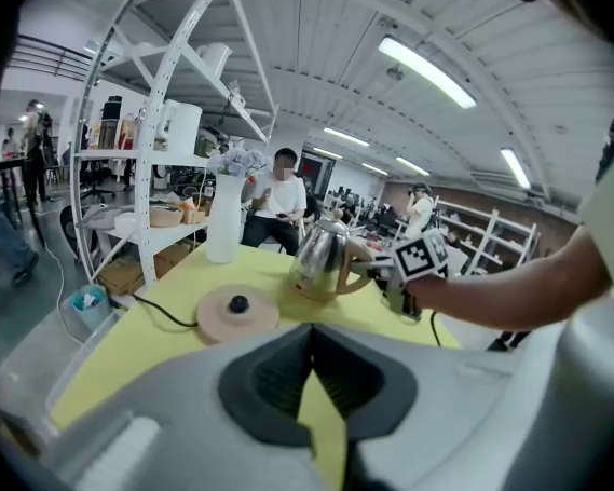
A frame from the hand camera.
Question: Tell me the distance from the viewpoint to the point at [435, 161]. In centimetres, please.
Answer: Close to 358.0 cm.

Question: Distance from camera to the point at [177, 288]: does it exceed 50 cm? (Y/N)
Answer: N

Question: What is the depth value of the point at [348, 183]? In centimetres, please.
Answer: It's 504.1 cm away.

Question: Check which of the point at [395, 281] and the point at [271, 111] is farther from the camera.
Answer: The farther one is the point at [271, 111].

